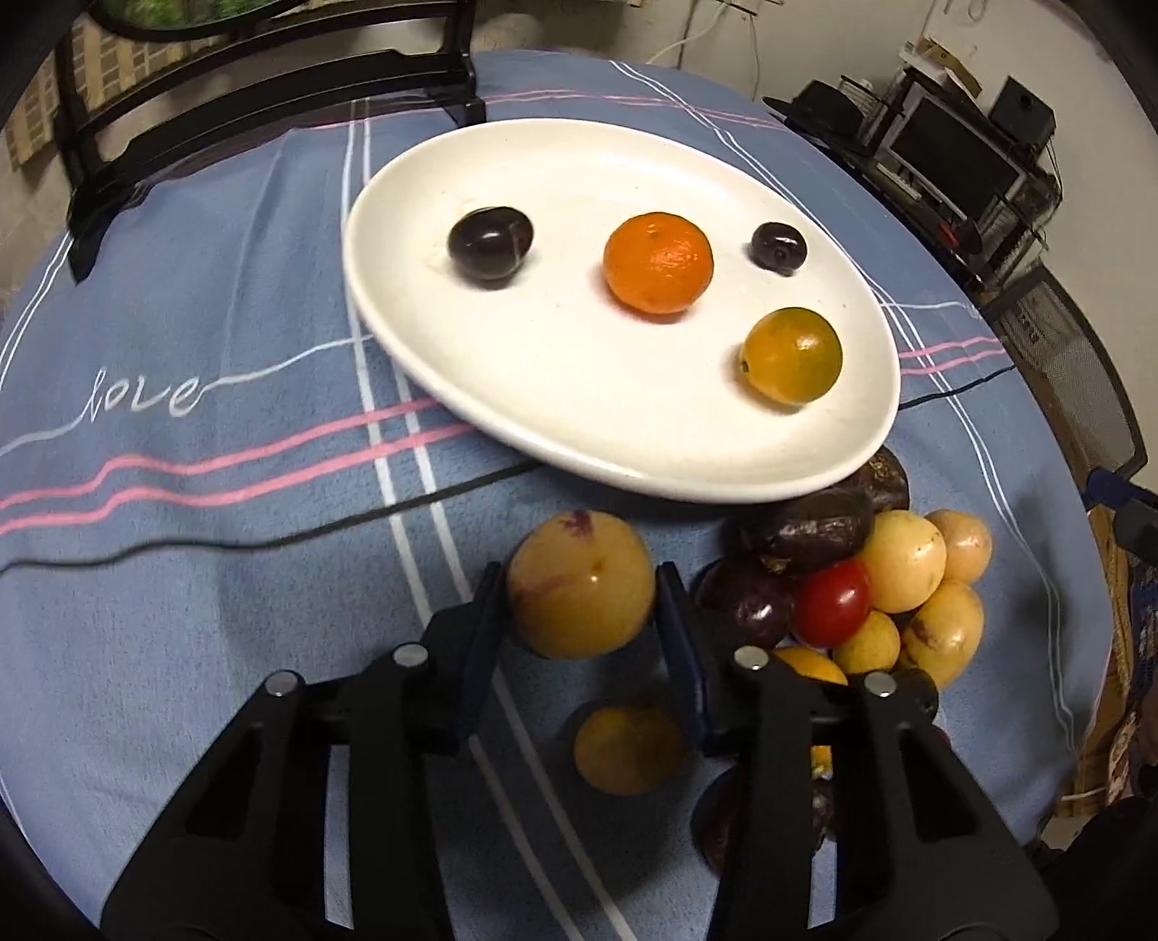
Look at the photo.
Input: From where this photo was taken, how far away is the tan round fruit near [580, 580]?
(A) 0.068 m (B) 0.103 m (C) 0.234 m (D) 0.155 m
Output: (B) 0.103 m
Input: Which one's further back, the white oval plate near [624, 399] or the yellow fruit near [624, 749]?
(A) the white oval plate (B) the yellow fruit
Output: (A) the white oval plate
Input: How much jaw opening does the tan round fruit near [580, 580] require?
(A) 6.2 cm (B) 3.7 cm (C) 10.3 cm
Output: (B) 3.7 cm
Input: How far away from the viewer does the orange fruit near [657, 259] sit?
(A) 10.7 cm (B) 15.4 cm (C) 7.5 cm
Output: (B) 15.4 cm
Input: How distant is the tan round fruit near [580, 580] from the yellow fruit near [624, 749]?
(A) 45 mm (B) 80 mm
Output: (A) 45 mm
